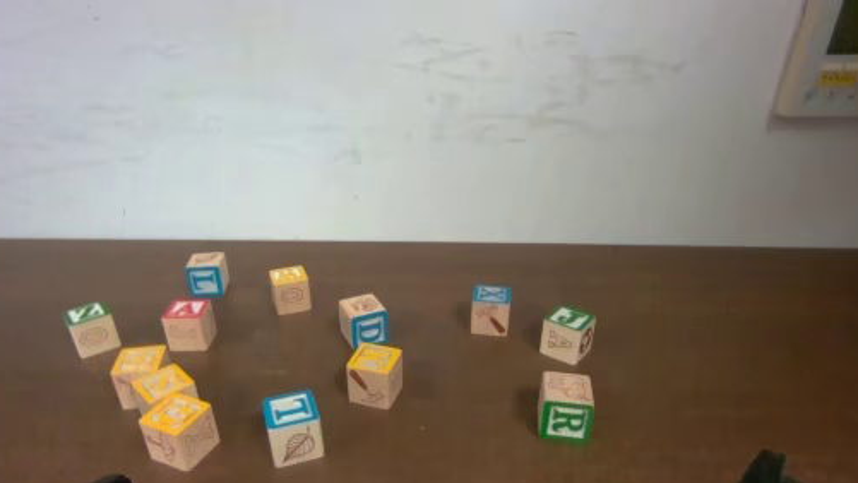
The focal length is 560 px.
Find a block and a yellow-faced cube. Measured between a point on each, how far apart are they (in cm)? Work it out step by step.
Block: pixel (178, 425), depth: about 31.9 cm
Yellow-faced cube: pixel (375, 360), depth: about 37.0 cm
Difference in the image plane: about 11.5 cm
Depth difference = 37.0 - 31.9 = 5.1 cm
Straight-line distance = sqrt(difference in the image plane^2 + depth difference^2) = sqrt(11.5^2 + 5.1^2) = 12.6 cm
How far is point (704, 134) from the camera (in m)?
0.56
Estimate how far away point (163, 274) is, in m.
0.56
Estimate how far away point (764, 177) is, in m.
0.58
